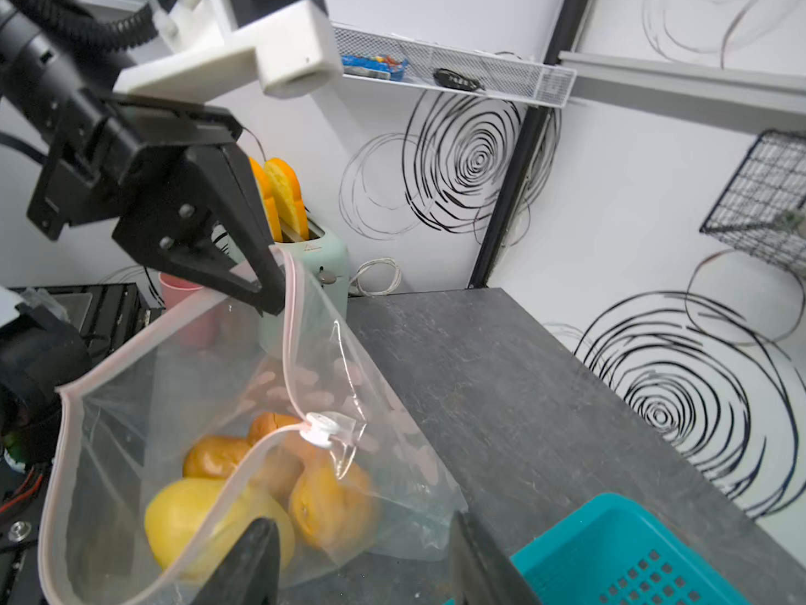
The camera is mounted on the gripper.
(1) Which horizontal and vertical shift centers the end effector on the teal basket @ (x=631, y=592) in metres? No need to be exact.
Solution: right: 0.24; down: 0.26
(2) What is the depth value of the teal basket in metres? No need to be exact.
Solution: 0.33
